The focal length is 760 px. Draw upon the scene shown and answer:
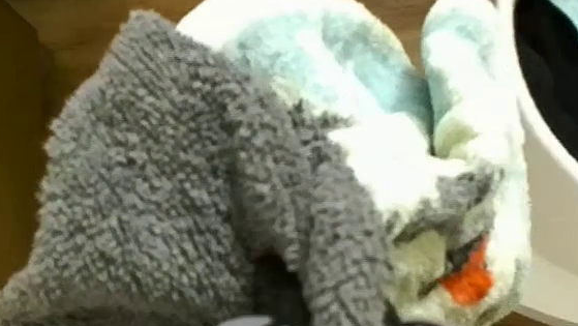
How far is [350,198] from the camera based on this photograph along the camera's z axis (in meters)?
0.151

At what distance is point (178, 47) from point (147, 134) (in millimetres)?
19

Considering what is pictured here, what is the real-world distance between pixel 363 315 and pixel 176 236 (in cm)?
4.1

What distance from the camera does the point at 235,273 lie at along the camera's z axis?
0.153m

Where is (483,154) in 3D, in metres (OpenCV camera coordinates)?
(0.042, -0.001, 0.177)

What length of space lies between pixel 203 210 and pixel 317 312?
3.4 centimetres

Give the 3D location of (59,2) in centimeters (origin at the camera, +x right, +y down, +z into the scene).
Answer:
(-38.9, -27.2, 127.7)

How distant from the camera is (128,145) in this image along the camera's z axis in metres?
0.154

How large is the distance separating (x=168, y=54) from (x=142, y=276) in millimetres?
46

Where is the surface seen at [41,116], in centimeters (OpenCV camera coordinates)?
(-40.2, -7.8, 120.7)

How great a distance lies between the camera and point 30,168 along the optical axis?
44.62 inches

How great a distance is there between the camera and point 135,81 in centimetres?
15.6

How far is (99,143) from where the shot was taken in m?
0.154

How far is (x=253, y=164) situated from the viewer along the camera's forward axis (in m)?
0.151

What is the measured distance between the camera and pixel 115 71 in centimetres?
15.7

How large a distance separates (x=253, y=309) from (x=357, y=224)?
0.027 metres

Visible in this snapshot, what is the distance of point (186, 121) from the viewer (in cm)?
15.5
